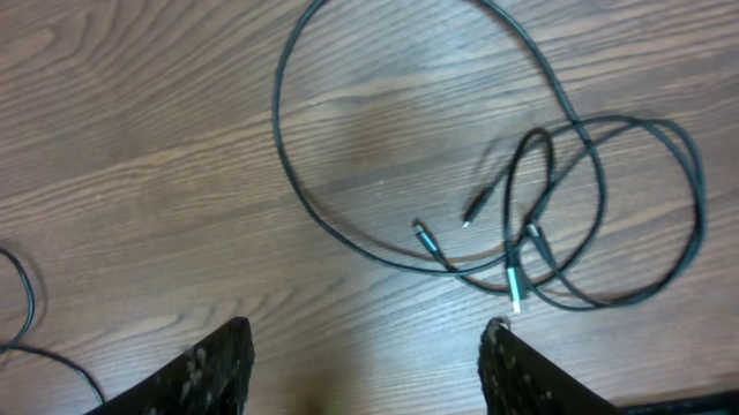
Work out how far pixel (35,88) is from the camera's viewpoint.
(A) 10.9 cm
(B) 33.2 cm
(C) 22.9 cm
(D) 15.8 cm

(B)

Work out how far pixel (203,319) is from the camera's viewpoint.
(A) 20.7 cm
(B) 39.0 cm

(B)

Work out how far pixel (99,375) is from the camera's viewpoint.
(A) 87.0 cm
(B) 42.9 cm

(B)

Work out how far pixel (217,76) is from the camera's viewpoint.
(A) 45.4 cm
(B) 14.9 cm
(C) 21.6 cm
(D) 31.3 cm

(D)

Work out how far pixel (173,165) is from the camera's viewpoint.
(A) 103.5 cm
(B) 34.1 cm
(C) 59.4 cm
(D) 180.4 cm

(B)

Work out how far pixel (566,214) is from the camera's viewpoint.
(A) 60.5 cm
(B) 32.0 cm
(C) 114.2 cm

(B)

